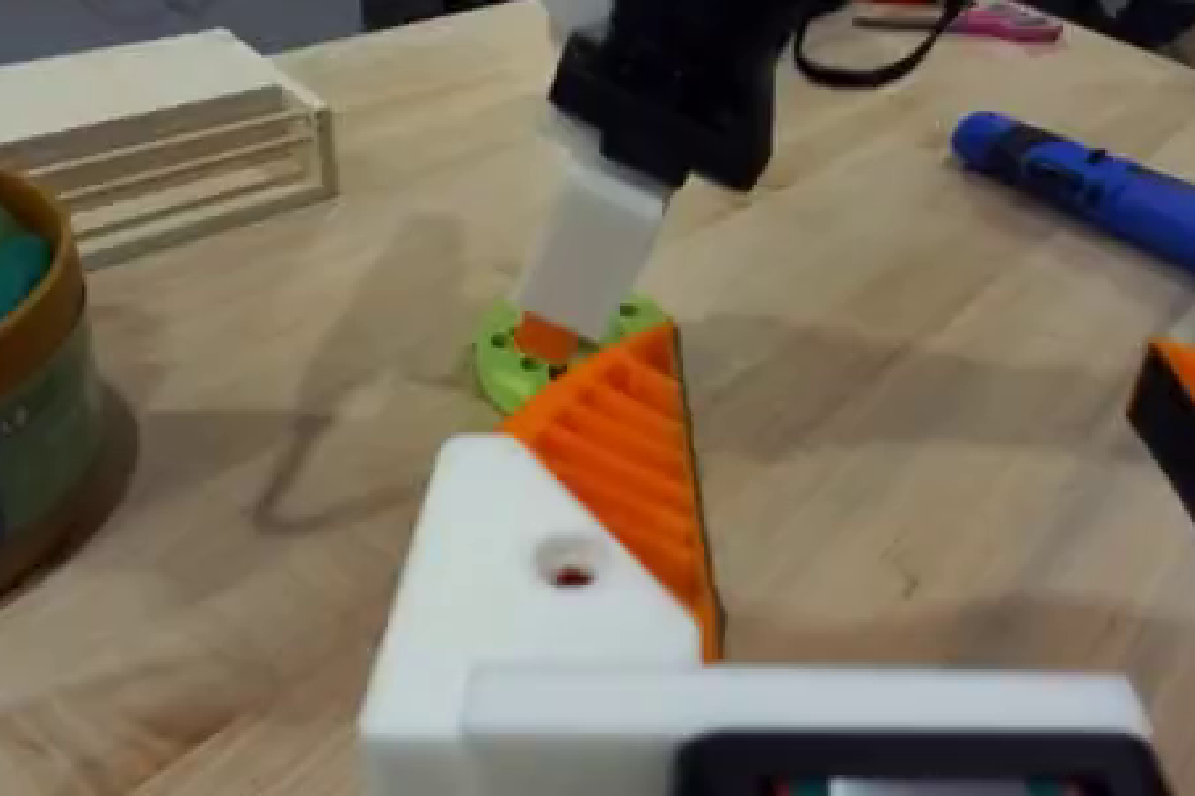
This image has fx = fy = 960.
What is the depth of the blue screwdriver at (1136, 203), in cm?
55.8
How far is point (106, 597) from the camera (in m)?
0.309
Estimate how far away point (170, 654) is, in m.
0.296
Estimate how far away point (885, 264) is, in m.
0.534
